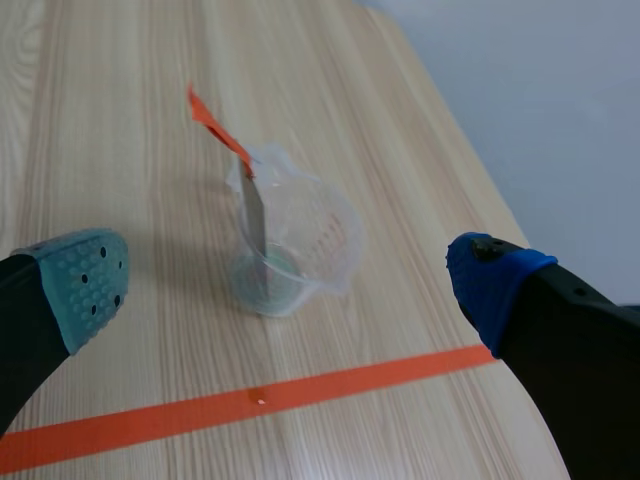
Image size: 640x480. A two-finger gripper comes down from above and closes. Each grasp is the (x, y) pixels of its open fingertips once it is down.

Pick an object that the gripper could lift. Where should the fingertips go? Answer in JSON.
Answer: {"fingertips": [[208, 174], [322, 157]]}

